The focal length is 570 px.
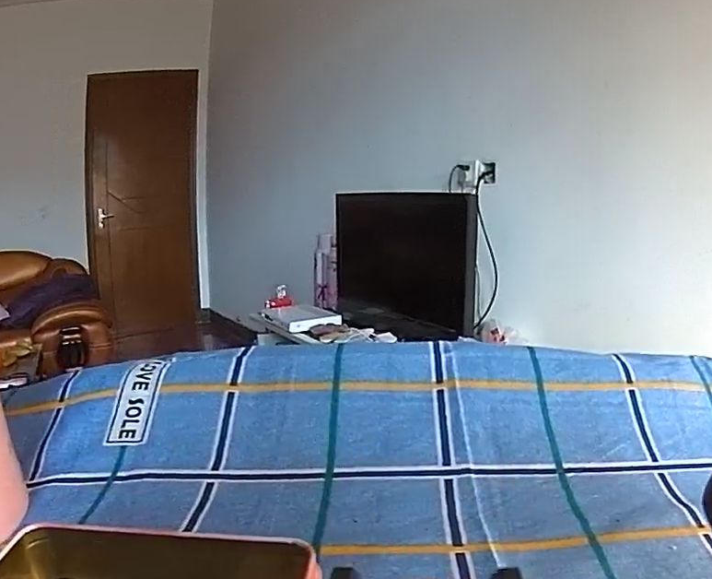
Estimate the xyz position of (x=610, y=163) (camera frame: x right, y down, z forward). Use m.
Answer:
(0.658, -0.371, 1.388)

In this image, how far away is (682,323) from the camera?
4.056 ft

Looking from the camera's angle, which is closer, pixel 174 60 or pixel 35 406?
pixel 35 406

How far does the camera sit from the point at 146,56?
4014 millimetres

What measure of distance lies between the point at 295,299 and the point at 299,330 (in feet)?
3.130

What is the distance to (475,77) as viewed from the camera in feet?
5.897

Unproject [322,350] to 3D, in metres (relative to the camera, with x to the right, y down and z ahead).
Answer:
(-0.026, 0.048, 0.445)

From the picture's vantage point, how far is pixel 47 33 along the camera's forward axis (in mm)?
3519

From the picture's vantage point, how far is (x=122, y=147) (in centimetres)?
408.7

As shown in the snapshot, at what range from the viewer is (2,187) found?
3.521 m

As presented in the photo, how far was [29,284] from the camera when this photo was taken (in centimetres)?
331.6

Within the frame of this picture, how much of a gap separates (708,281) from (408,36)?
1.481m

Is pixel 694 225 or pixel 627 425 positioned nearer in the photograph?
pixel 627 425

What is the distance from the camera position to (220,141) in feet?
13.345

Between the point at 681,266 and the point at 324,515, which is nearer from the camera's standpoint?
the point at 324,515

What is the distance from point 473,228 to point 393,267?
0.408m

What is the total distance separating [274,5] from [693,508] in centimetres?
353.7
